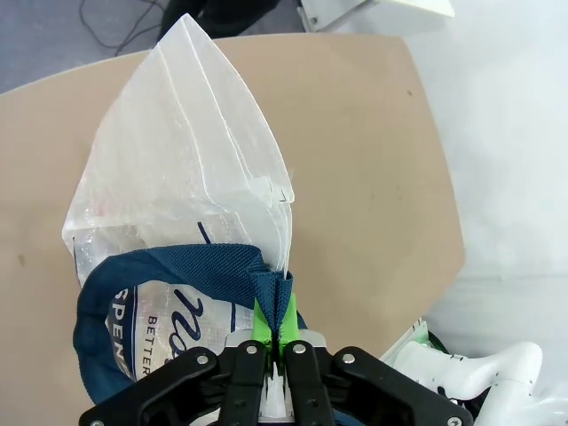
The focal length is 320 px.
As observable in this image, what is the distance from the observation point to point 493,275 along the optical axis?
3.914 ft

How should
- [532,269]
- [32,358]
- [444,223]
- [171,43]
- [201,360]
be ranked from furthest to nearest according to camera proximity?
[532,269]
[444,223]
[32,358]
[171,43]
[201,360]

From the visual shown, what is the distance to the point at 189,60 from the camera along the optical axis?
5.83 inches

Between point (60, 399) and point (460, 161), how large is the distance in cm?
143.6

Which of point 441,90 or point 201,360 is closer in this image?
point 201,360

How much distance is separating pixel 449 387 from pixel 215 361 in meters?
0.771

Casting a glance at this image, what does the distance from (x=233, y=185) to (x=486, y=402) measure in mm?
741

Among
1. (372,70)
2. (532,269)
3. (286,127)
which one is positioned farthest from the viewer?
(532,269)

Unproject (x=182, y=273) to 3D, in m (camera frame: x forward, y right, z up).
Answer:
(0.170, -0.052, -0.030)

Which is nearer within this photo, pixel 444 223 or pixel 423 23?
pixel 444 223

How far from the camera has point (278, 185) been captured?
0.143 meters

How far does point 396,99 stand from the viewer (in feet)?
2.030

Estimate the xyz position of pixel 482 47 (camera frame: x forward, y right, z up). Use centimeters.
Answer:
(92.0, 77.7, 65.4)

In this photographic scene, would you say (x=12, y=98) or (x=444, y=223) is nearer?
(x=12, y=98)

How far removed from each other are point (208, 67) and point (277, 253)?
0.097 m

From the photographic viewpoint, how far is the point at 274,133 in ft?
1.493

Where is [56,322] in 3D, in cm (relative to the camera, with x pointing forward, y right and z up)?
(28.7, -24.7, -11.5)

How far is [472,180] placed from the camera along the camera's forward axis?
115.9cm

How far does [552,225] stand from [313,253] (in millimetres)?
1086

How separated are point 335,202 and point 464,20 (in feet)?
3.487

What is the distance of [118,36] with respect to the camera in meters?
1.073

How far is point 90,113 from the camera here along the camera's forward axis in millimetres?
321

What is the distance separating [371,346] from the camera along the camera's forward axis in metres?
0.540
